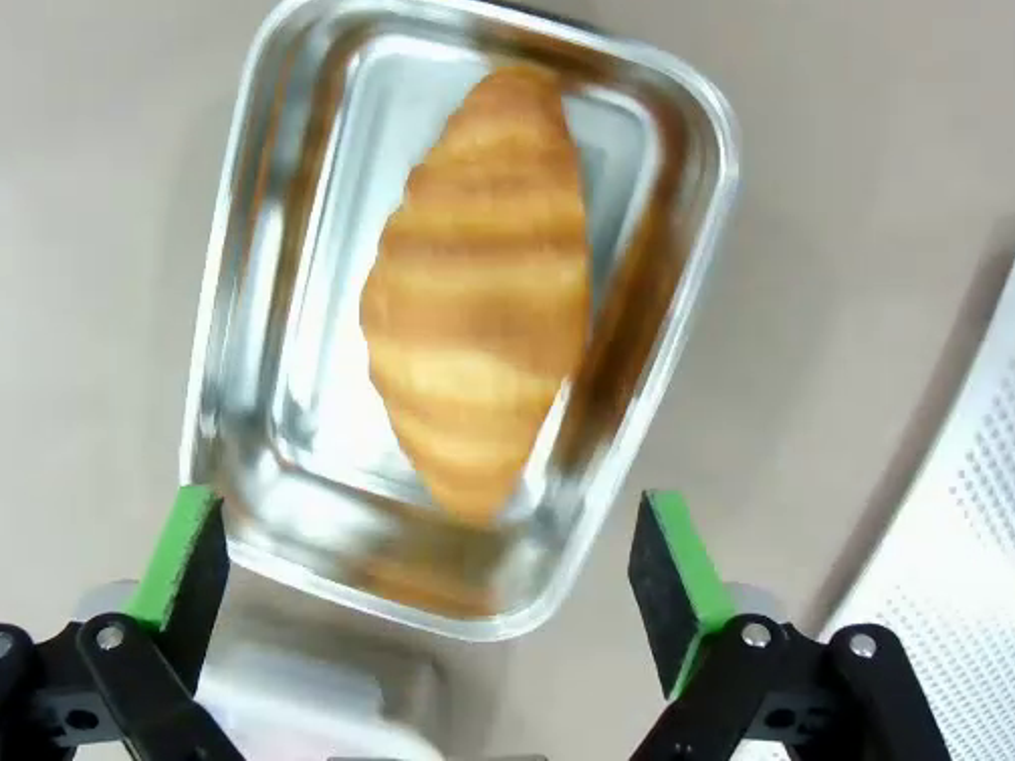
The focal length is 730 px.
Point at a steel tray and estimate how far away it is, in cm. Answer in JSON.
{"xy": [241, 297], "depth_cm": 22.1}
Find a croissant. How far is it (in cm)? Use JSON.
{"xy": [479, 307], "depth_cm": 19.6}
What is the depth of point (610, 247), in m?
0.228
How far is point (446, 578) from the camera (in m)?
0.237
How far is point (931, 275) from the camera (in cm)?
21.5
